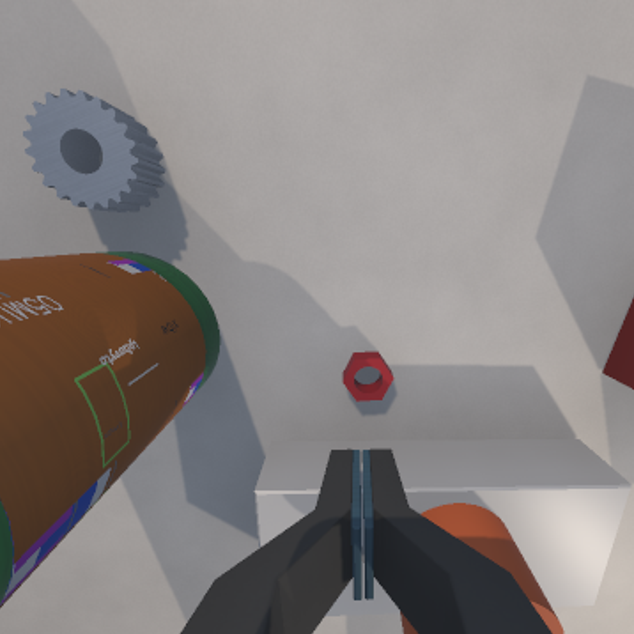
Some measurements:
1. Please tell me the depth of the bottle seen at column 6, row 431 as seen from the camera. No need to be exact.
about 5cm
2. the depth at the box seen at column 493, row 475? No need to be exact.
about 11cm
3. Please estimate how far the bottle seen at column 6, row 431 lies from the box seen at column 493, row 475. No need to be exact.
about 13cm
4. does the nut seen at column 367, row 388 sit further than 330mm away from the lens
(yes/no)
no
